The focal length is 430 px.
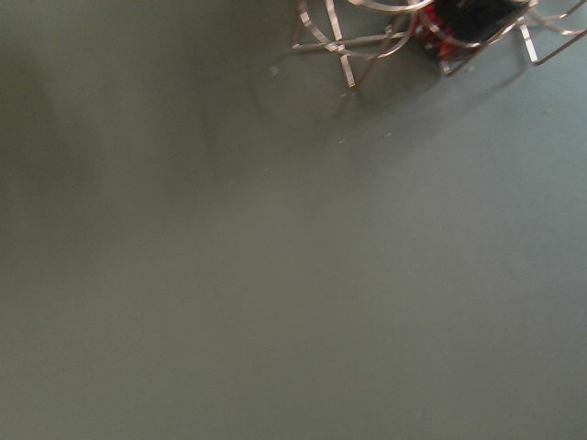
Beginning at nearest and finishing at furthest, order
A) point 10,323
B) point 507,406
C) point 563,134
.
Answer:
point 10,323 < point 507,406 < point 563,134

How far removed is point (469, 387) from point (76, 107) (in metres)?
0.39

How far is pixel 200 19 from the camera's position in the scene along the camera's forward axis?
1.167ft

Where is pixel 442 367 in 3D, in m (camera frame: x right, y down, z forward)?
(0.122, 0.119, 0.351)

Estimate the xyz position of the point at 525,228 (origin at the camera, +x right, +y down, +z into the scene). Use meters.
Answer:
(0.204, 0.005, 0.377)

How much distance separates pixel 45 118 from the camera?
329 millimetres

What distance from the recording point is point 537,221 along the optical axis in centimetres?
37.9

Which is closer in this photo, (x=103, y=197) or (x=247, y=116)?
(x=103, y=197)

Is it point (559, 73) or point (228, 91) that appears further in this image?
point (559, 73)

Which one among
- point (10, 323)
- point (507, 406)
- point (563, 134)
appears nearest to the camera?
point (10, 323)

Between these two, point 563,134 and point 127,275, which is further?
point 563,134

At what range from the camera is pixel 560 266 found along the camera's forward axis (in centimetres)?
37.7

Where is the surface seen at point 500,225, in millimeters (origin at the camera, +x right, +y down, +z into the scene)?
(181, 3, 373)

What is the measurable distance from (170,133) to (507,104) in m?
0.30

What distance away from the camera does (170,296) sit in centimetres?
32.6

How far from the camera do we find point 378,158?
1.193 feet

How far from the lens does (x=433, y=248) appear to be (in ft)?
1.19

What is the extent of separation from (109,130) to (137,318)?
0.484ft

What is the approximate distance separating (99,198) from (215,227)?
0.296ft

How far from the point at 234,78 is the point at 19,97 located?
0.17 metres

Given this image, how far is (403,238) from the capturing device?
358 mm

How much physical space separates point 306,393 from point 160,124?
0.794 ft

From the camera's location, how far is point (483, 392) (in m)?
0.35
